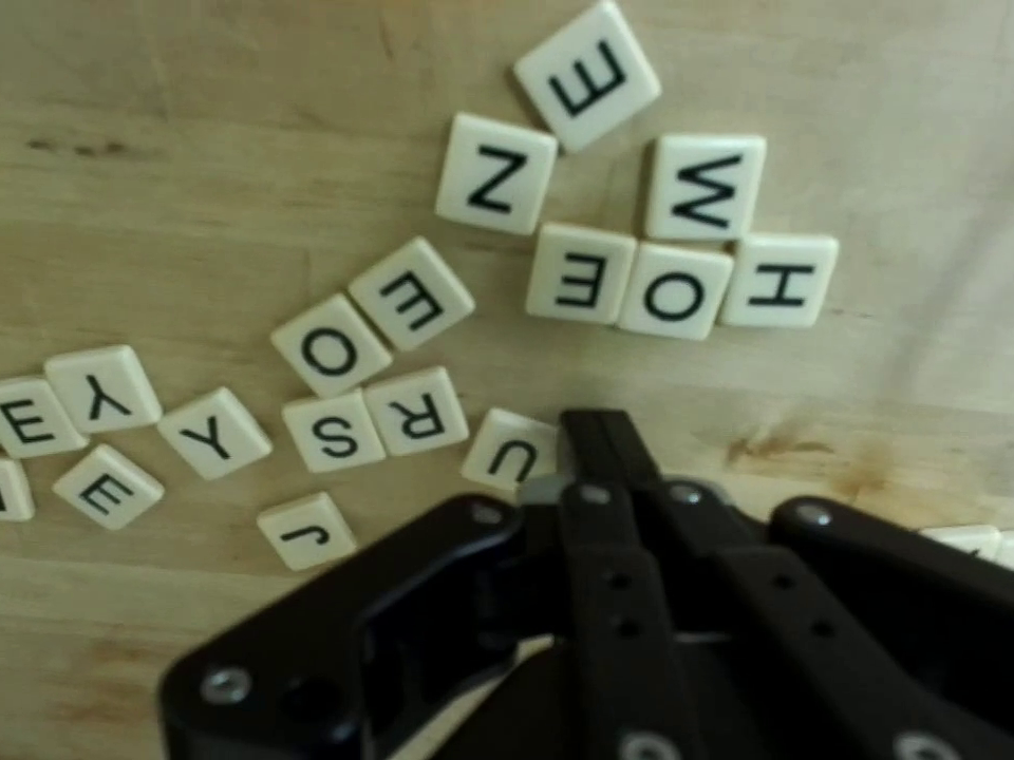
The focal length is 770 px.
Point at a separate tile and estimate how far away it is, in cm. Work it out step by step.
Pixel: (587, 75)
Edge pixels: (539, 110), (638, 44)
Apparent size = √((638 - 539)² + (110 - 44)²) = 119 px
Actual size ≈ 1.9 cm
Depth = focal length × actual size / apparent size = 770 × 1.9 / 119 = 12.3 cm
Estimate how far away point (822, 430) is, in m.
0.17
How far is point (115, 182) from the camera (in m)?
0.14
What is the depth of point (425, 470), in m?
0.18
